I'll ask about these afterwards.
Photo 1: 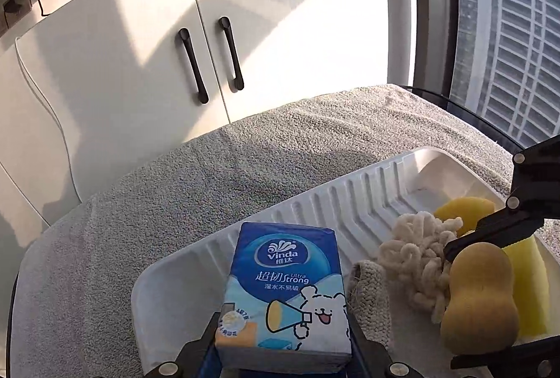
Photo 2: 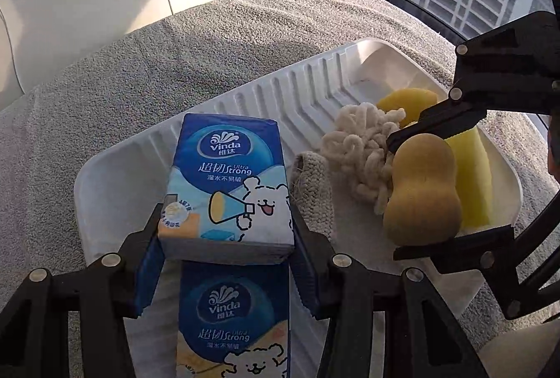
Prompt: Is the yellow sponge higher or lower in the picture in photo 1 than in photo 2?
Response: lower

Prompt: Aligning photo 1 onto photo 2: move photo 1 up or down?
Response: up

